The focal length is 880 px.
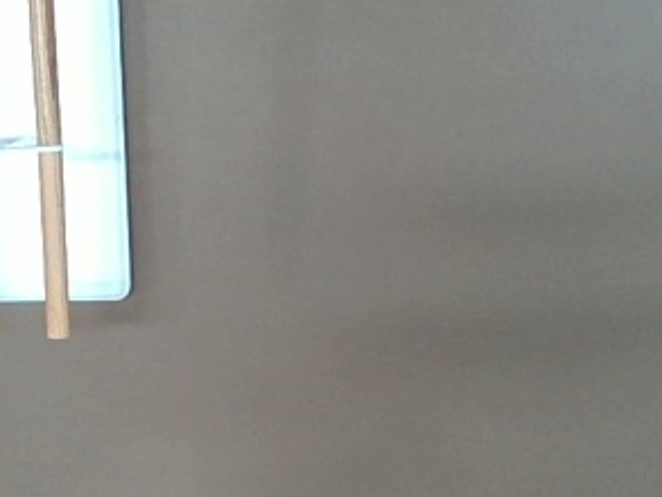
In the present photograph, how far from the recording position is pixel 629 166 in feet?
2.144

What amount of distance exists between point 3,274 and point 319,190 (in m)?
0.241

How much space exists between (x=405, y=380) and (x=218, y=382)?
14.1cm

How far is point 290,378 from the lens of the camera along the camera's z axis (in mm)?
661

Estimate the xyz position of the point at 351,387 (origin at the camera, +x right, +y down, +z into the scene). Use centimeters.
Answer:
(1.4, 10.5, 66.6)

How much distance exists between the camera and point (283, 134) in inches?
24.86

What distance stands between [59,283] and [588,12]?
16.14 inches

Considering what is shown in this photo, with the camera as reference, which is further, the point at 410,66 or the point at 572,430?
the point at 572,430

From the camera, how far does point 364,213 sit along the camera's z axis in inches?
25.40

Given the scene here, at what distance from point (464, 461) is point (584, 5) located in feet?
1.132

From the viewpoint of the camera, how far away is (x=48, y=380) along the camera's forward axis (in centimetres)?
64.8

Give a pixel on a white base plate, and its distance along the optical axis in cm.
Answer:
(91, 159), 61.7 cm

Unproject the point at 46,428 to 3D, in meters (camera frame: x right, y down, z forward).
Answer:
(-0.219, 0.138, 0.654)

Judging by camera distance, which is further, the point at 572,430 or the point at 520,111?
the point at 572,430

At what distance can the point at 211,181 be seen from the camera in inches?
24.91

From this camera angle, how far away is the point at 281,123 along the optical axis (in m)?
0.630

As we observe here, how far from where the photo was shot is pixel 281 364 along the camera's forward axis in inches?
25.93
